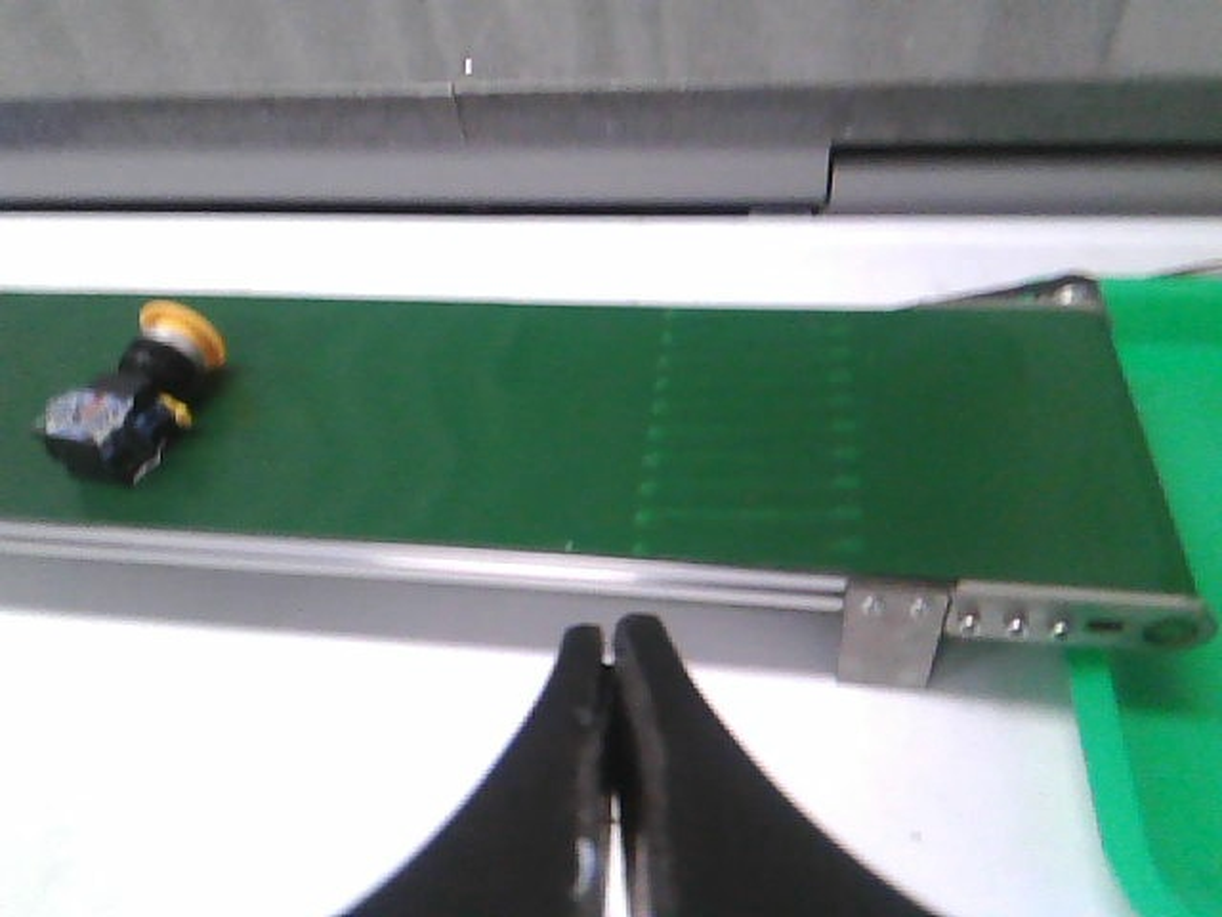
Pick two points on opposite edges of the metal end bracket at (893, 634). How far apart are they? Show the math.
Actual size ≈ 3.2 cm
Edges: (843, 629), (938, 639)
Size in the image = √((938 − 843)² + (639 − 629)²) = 96 px
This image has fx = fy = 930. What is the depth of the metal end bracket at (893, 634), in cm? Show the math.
Depth = focal length × actual size / size in the image = 930 × 3.2 / 96 = 31.0 cm
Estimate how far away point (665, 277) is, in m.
0.540
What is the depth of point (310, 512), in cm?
35.6
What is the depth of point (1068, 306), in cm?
39.7
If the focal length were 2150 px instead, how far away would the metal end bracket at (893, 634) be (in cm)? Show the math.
Depth = focal length × actual size / size in the image = 2150 × 3.2 / 96 = 71.7 cm
